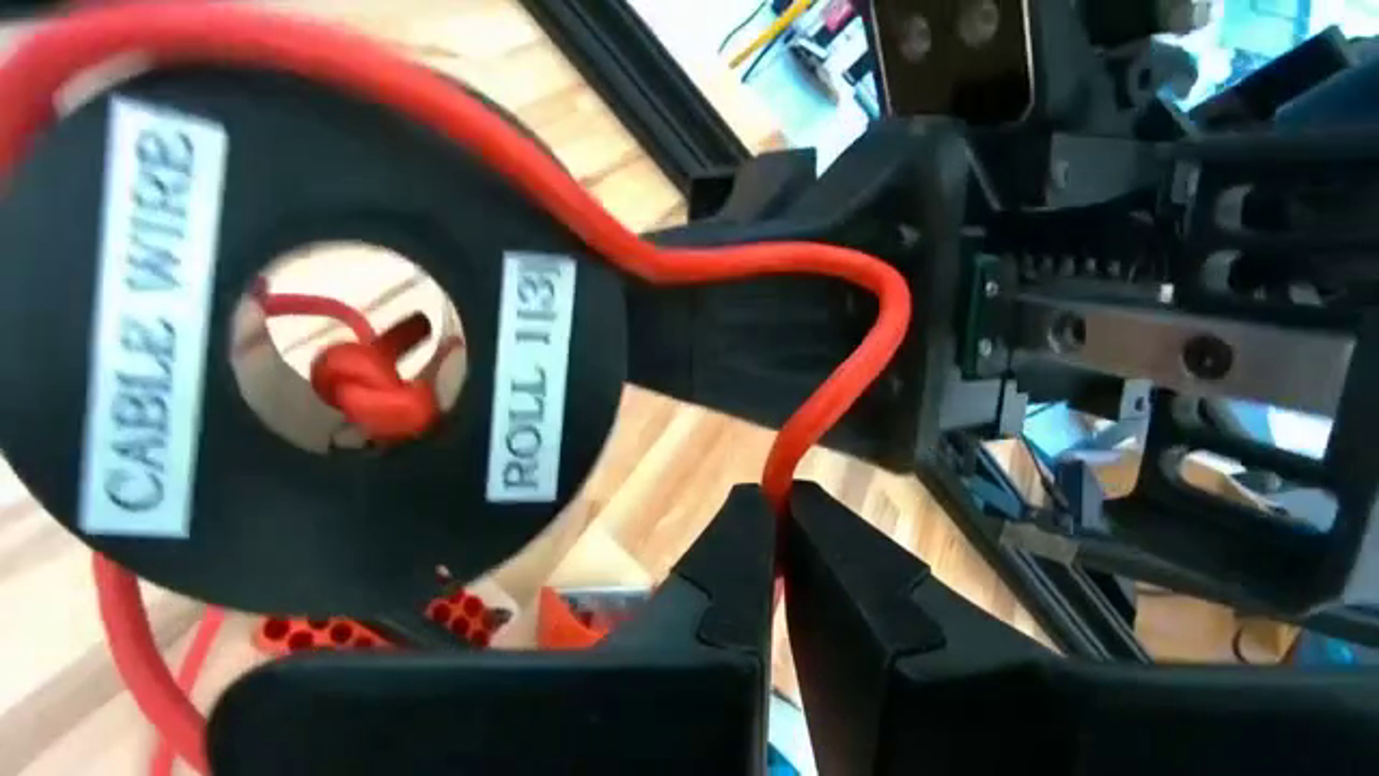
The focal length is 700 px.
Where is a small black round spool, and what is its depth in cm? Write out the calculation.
Pixel: (328, 531)
Endpoints: (313, 85), (313, 611)
Size in the image = 611 - 85 = 526 px
True size ≈ 5.8 cm
Distance = focal length * true size / size in the image = 700 * 5.8 / 526 = 7.7 cm
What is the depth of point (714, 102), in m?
0.530
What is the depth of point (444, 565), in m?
0.088
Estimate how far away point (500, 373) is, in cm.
8.5
